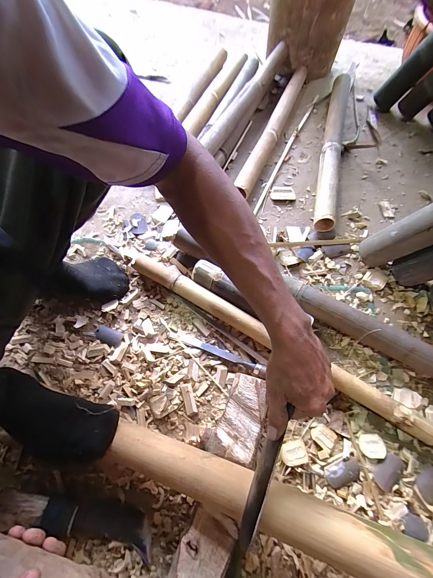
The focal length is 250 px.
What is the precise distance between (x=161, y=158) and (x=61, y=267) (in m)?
0.396

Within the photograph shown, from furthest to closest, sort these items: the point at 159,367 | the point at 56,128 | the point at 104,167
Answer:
the point at 159,367, the point at 104,167, the point at 56,128

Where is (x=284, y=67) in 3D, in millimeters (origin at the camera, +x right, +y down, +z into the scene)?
(240, -768, 941)

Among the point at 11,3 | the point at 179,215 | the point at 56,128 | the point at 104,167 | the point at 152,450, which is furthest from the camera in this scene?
the point at 152,450

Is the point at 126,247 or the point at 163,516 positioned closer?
the point at 163,516

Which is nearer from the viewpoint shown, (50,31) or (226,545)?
(50,31)

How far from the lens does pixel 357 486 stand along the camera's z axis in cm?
39.6

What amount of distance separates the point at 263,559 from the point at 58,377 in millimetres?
477

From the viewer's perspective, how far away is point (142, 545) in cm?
36.9

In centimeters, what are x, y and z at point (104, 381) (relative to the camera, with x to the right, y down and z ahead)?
(-22.2, 18.8, 48.7)

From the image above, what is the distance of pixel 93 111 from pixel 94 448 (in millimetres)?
406

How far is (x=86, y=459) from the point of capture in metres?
0.358

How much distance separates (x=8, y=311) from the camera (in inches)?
14.02

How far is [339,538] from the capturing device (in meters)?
0.285

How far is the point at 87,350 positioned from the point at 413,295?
0.718 meters

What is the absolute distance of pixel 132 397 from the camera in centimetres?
46.6

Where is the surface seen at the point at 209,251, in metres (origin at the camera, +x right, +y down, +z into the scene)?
(-0.009, -0.044, 0.318)

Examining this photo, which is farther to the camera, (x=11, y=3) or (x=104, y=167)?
(x=104, y=167)

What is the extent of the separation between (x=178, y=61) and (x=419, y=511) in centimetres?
145.1

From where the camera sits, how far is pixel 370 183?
0.722 m

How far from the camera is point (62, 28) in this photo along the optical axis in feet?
0.568

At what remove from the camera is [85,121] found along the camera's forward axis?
0.633ft

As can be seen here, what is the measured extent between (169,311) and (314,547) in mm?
441
